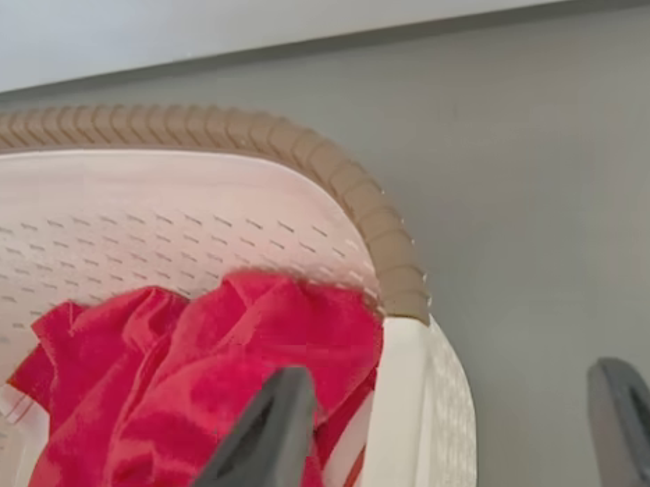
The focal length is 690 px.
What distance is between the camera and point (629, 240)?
233 millimetres

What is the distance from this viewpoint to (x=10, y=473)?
1.068ft

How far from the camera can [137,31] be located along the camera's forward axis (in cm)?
30.3

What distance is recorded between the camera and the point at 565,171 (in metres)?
0.25

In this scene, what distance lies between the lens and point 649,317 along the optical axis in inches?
8.80

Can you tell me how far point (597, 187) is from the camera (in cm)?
24.2

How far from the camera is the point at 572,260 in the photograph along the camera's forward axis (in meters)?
0.24

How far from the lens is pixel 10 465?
1.069 feet

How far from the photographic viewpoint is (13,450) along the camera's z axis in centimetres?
32.7
